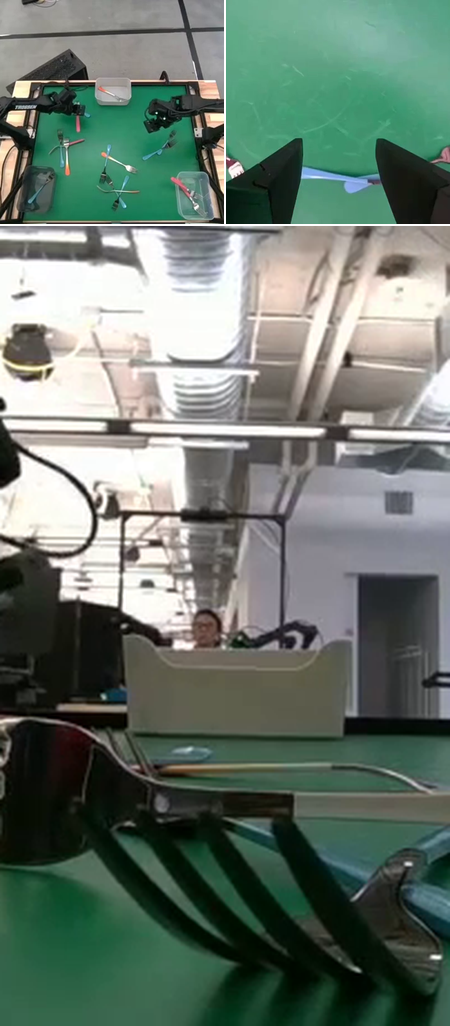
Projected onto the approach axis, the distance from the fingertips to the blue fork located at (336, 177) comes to 5.0 inches.
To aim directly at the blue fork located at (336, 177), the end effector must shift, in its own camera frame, down.
